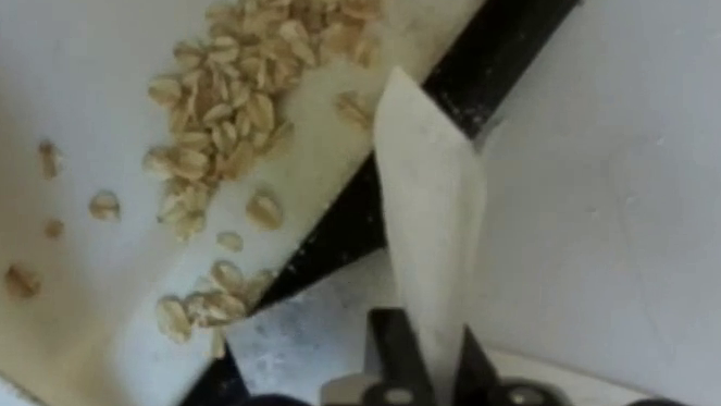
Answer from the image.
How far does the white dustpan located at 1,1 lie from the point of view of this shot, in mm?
192
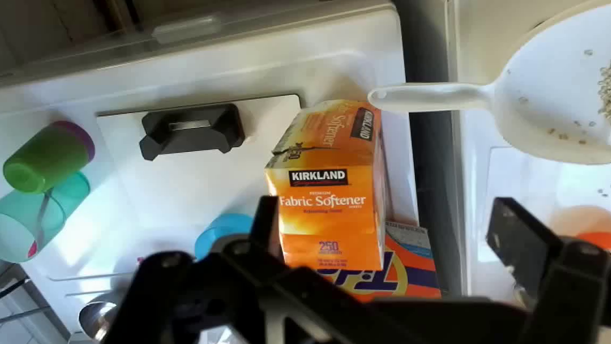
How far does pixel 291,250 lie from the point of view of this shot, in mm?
424
